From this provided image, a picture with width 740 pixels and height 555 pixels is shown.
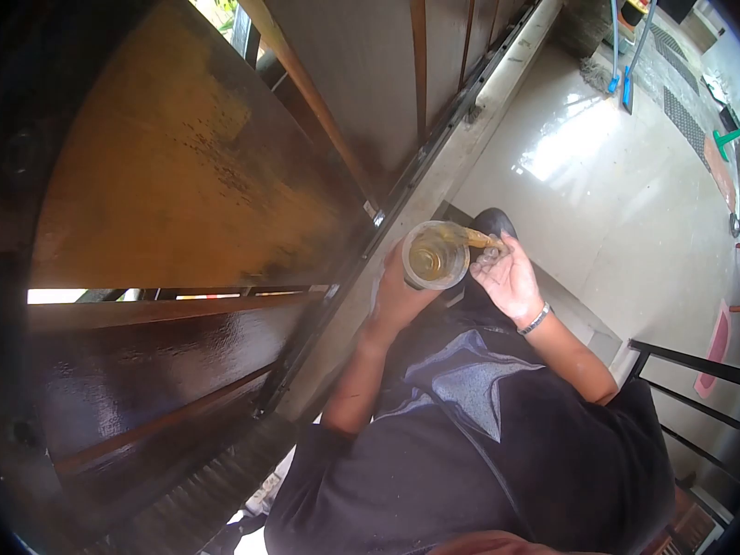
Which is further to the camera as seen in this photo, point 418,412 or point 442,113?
point 442,113

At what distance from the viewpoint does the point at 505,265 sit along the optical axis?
1.322 feet

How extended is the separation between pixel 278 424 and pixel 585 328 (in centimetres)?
141.5

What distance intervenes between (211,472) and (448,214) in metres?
1.07

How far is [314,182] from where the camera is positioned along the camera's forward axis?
26.1 cm

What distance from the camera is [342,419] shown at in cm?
41.1

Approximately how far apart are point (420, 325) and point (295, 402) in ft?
1.38

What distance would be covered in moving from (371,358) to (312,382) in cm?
37.7

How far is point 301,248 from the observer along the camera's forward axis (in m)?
0.33

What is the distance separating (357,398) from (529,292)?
11.79 inches

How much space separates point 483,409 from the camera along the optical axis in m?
0.25

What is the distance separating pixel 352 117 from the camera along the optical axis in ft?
1.56

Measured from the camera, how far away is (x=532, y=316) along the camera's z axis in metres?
0.36

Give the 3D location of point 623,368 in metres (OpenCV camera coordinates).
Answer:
(1.082, 0.387, 0.797)

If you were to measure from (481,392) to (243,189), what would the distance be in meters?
0.30

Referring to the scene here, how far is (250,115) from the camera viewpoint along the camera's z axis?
0.14m

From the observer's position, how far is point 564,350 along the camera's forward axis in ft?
1.09

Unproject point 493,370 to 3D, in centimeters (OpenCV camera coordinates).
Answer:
(14.5, 11.0, 30.0)

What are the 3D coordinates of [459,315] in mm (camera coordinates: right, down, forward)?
(178, 76, 549)
